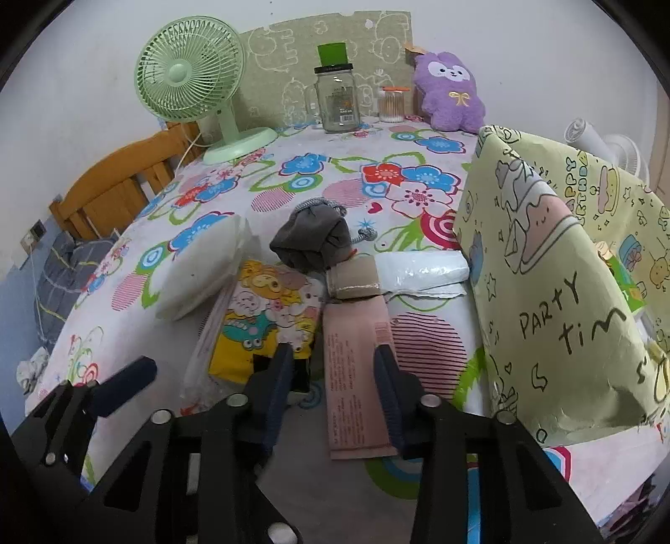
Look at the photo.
- straight-line distance the pink pouch @ column 356, row 372 to the surface at column 390, row 139: 391 millimetres.
- white pad pack position in the image: column 201, row 272
- the white plastic pack @ column 423, row 270 to the surface at column 418, row 407 straight line: 105 millimetres.
- distance camera to the surface at column 359, row 327: 145 millimetres.
- camera range to the surface at column 308, row 286: 152 millimetres.
- brown roll in view: Yes.
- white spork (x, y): Not visible.
